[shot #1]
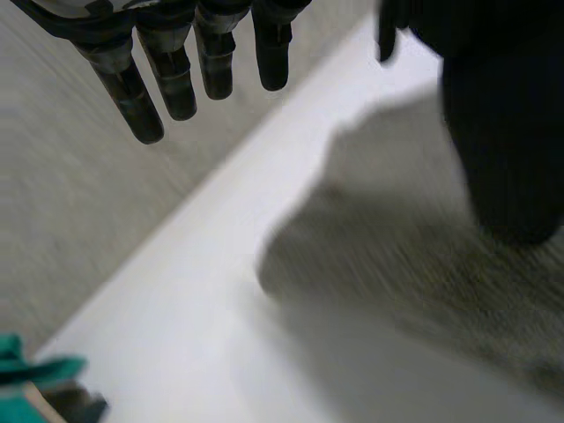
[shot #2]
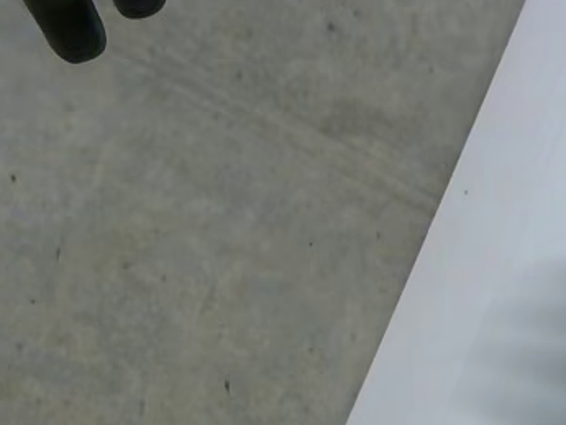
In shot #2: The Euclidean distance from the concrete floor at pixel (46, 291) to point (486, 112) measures 385 millimeters.
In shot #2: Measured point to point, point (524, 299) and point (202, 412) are 277 millimeters apart.
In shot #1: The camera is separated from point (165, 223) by 637 millimeters.
